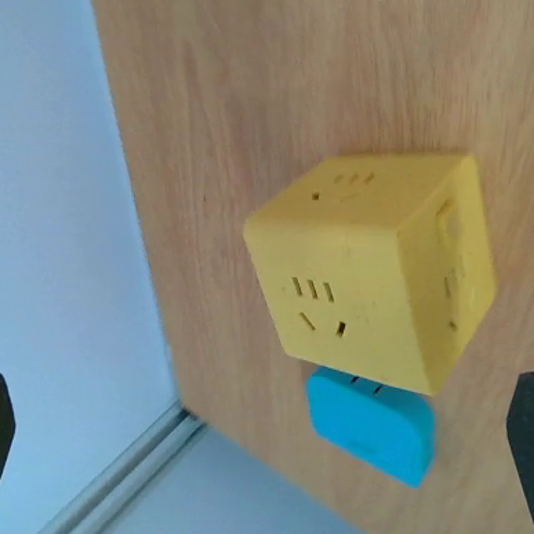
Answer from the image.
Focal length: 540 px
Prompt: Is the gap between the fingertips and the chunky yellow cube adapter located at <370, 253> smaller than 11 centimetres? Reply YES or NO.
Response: YES

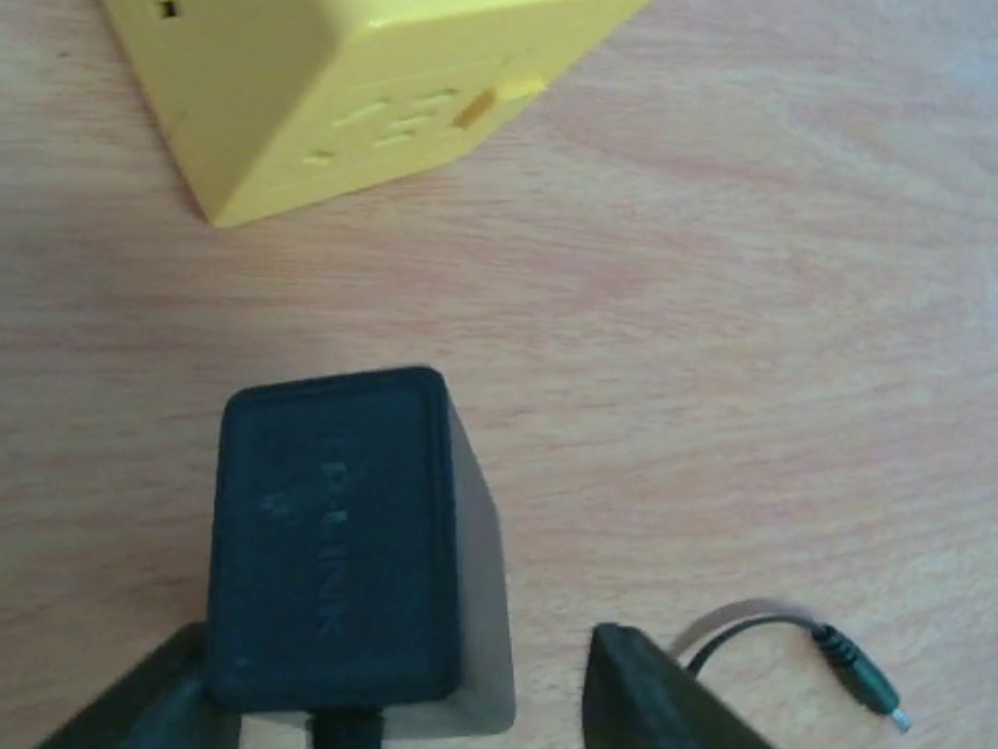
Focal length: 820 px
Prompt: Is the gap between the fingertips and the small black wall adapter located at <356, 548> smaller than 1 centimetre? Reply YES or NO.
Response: NO

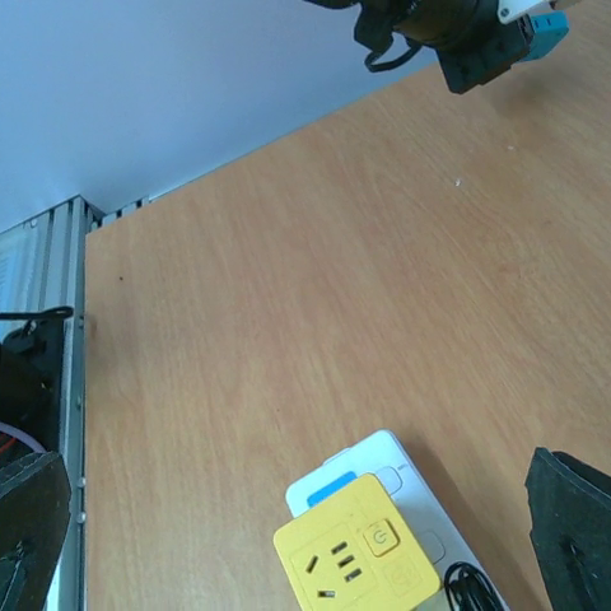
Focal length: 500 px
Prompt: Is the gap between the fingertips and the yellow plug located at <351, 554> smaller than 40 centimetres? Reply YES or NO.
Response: YES

